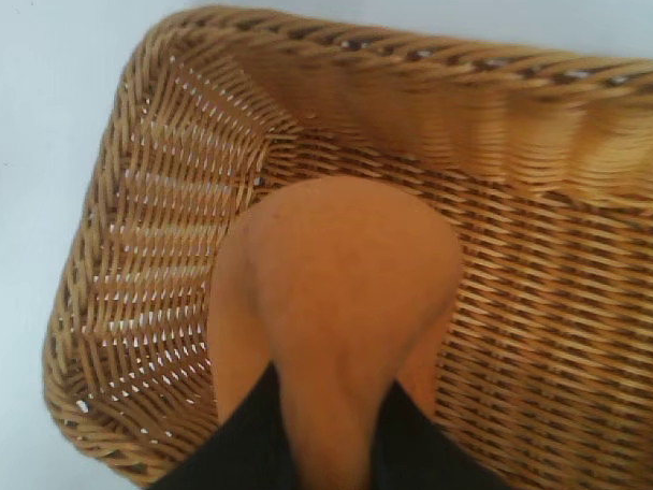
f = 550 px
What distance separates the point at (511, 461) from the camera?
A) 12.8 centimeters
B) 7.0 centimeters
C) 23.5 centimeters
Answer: C) 23.5 centimeters
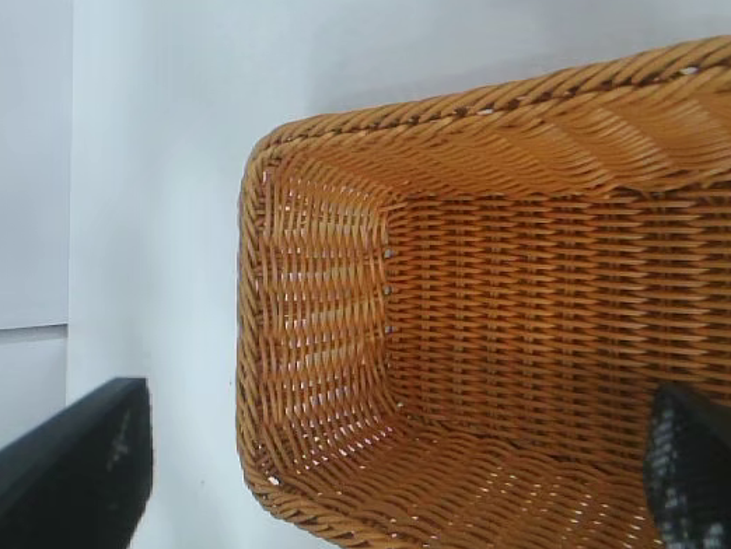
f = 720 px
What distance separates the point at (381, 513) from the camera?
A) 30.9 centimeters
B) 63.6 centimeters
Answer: A) 30.9 centimeters
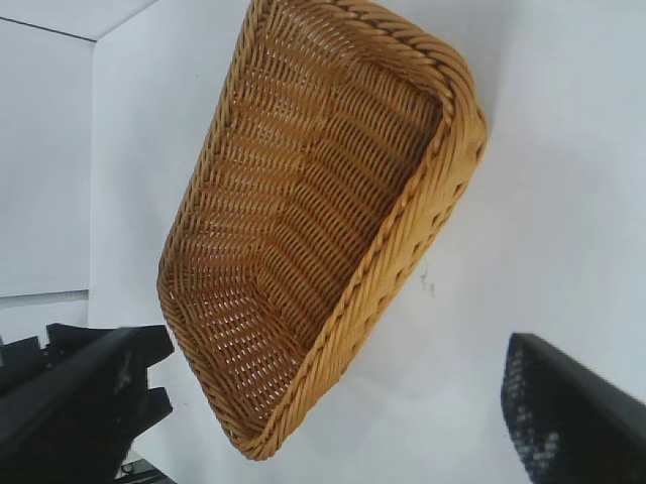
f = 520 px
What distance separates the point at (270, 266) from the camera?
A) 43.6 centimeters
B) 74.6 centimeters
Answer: A) 43.6 centimeters
